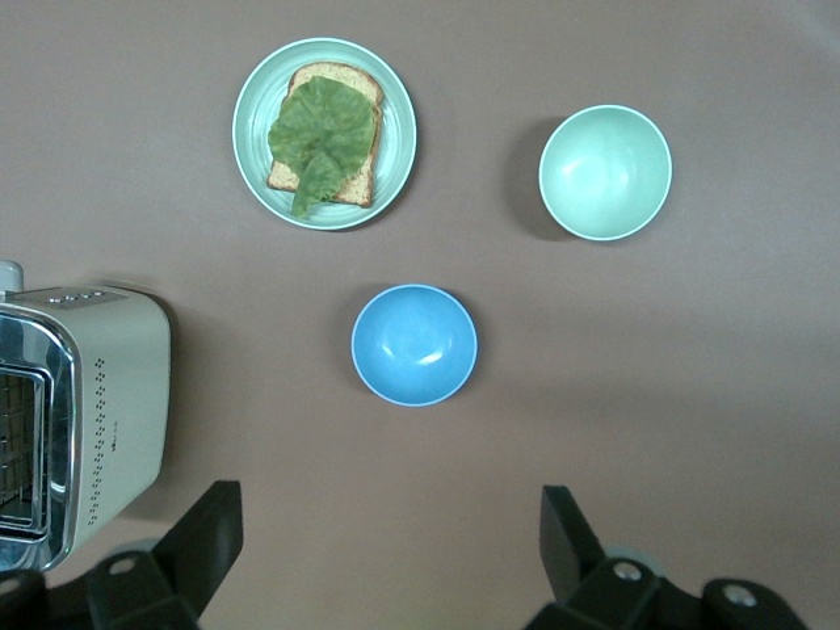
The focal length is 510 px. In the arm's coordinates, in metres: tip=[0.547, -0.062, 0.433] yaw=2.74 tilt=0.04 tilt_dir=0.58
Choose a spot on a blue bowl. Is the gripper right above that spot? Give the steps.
Blue bowl: pixel (415, 340)
Spot straight below the gripper: (423, 330)
Offset right in the picture ≈ -0.009 m
Offset up in the picture ≈ -0.012 m
Picture right, in the arm's axes = (cos(yaw), sin(yaw)) = (cos(2.74), sin(2.74)) = (-0.920, 0.391)
Picture up, in the arm's axes = (-sin(yaw), cos(yaw)) = (-0.391, -0.920)
Move = offset right * picture right + offset up * picture up = -0.009 * (-0.920, 0.391) + (-0.012) * (-0.391, -0.920) = (0.013, 0.008) m
Goal = tip + move = (0.547, -0.062) + (0.013, 0.008) = (0.560, -0.054) m
Distance to move = sqrt(0.013^2 + 0.008^2) = 0.015 m
Lined up (within 0.02 m)? 0.015 < 0.02, so yes
